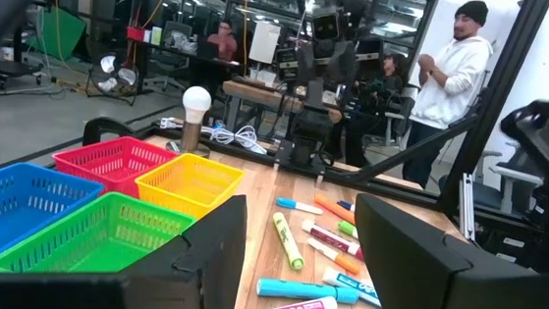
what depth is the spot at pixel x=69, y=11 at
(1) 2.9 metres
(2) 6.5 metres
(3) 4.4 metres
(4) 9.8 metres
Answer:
3
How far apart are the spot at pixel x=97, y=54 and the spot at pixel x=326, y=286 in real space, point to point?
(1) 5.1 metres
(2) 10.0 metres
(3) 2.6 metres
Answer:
1
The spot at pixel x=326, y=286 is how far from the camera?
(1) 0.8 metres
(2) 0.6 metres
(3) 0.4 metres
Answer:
3
